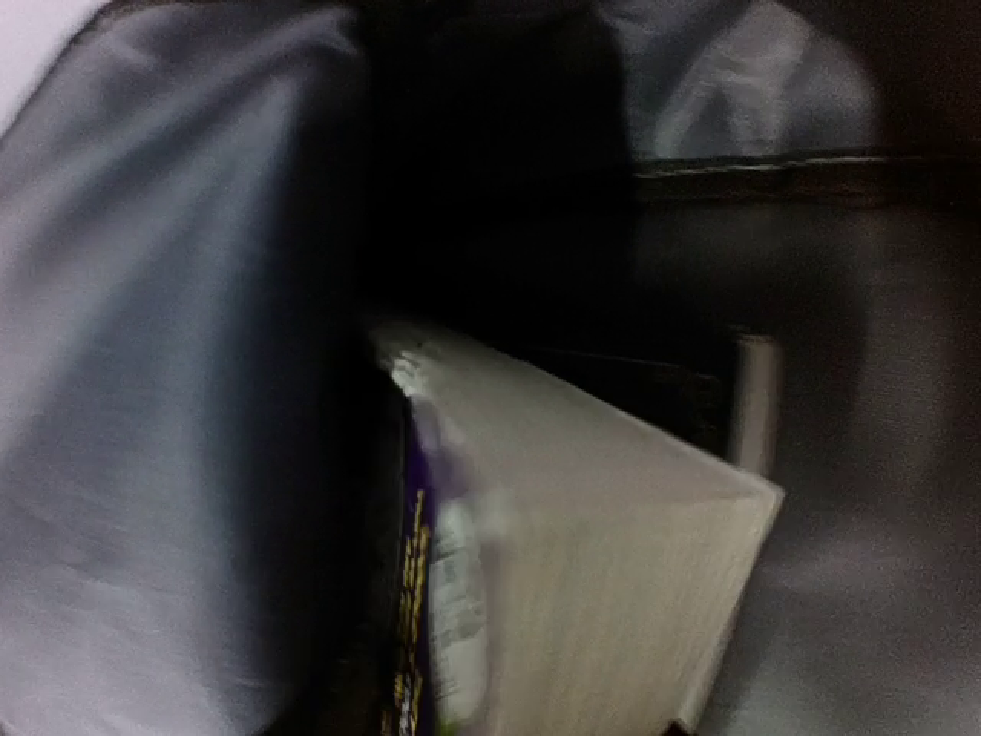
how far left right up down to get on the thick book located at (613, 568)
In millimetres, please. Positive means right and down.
(11, -48)
